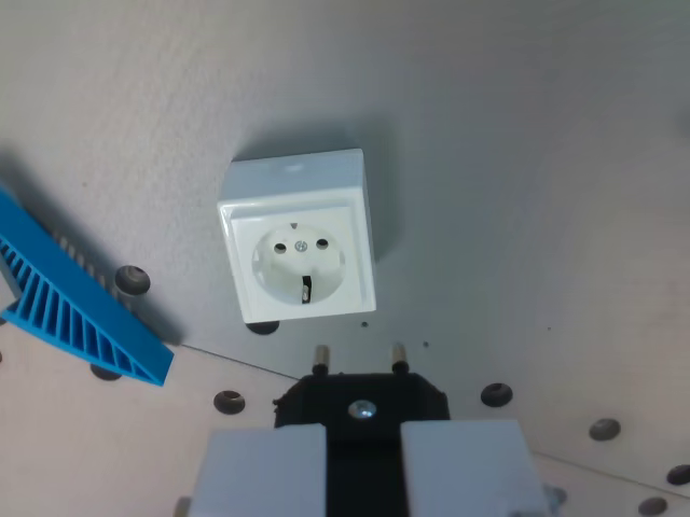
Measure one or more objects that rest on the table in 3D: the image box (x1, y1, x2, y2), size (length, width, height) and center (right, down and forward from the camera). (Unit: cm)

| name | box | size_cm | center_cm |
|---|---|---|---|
| white power socket | [218, 150, 376, 323] | [6.1, 6.1, 5.0] | [-1.8, -1.2, 29.8] |

